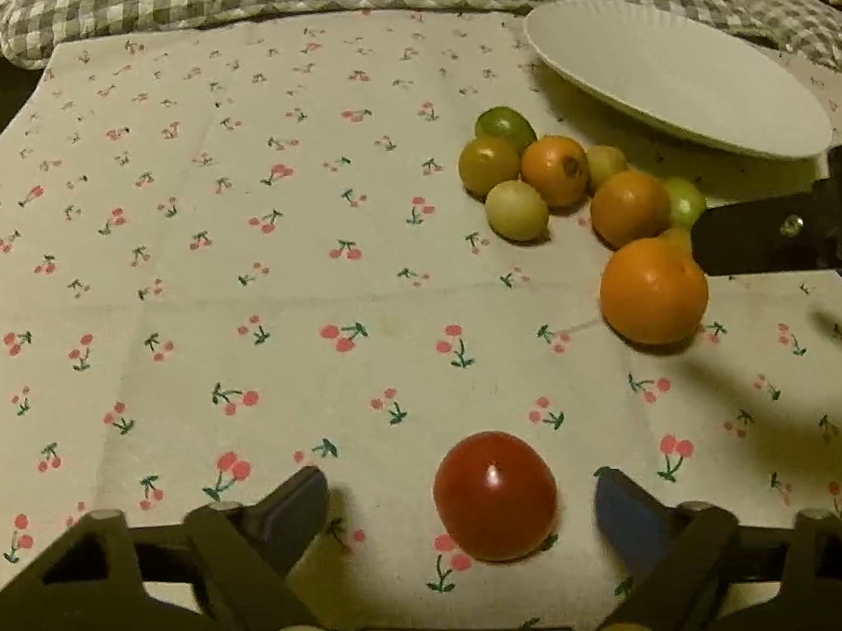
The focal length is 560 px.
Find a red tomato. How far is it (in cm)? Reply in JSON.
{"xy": [496, 495], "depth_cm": 13.1}
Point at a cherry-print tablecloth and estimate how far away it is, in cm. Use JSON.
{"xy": [211, 294], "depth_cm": 20.2}
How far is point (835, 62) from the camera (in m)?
0.42
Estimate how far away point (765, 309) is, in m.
0.22
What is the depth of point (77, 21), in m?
0.31
